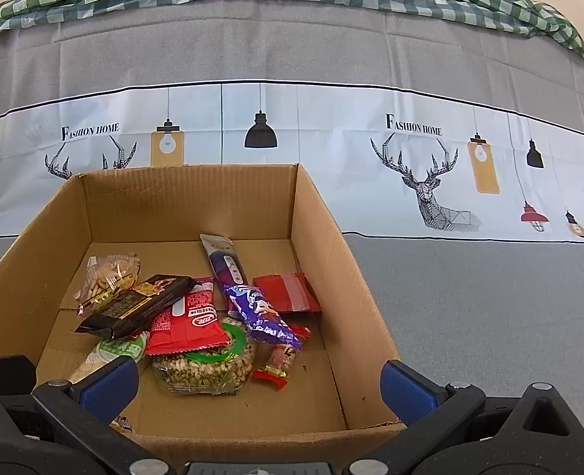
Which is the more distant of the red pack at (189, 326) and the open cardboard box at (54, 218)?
The open cardboard box

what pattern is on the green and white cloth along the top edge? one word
checked

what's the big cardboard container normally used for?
it's used for storing or carrying things.

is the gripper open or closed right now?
the gripper is open, with its fingers spread wide apart.

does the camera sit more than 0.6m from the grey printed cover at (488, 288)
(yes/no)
No

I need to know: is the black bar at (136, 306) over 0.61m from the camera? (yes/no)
No

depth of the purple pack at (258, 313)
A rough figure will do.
~0.29m

